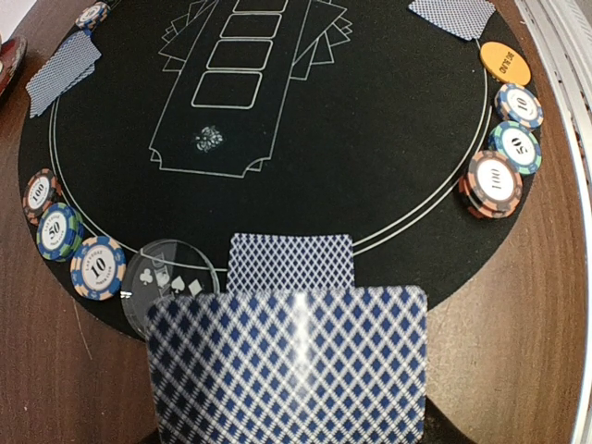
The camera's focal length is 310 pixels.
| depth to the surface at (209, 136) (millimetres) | 189 |
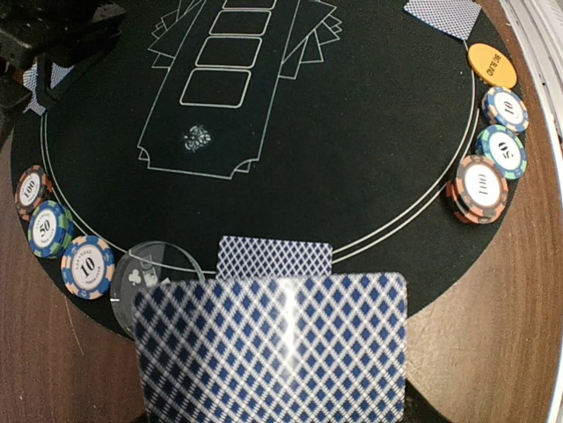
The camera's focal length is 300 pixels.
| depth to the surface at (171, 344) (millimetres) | 54 |
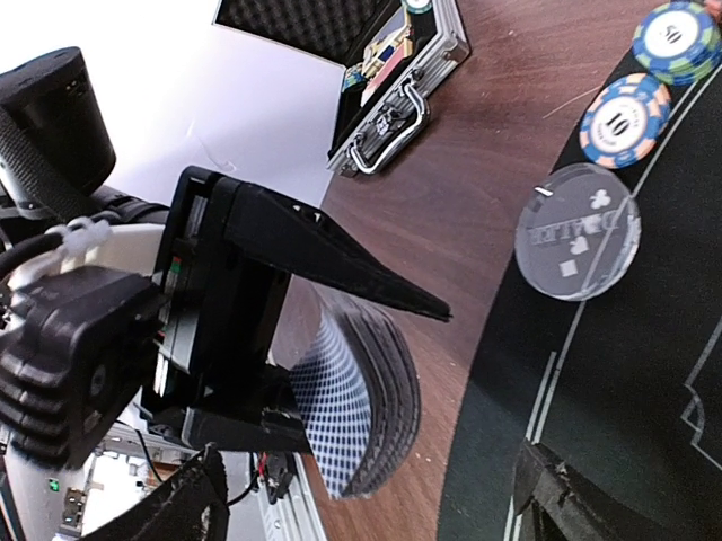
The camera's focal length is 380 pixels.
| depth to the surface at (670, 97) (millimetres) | 114 |
